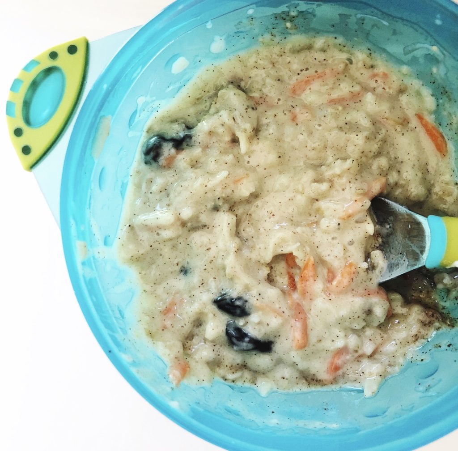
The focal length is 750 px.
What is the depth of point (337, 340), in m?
0.241
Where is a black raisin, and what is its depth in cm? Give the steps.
Position in the image: (163, 146)
Endpoints: (143, 155), (190, 134)
Apparent size = sqrt((190 - 143)^2 + (155 - 134)^2) = 51 px
Actual size ≈ 1.7 cm
Distance from the camera = focal length * actual size / apparent size = 750 * 1.7 / 51 = 25.0 cm
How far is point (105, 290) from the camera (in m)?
0.239
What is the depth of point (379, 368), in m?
0.244
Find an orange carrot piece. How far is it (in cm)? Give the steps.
Position in the image: (311, 80)
Endpoints: (290, 91), (338, 70)
Apparent size = sqrt((338 - 290)^2 + (91 - 70)^2) = 52 px
Actual size ≈ 1.7 cm
Distance from the camera = focal length * actual size / apparent size = 750 * 1.7 / 52 = 24.5 cm
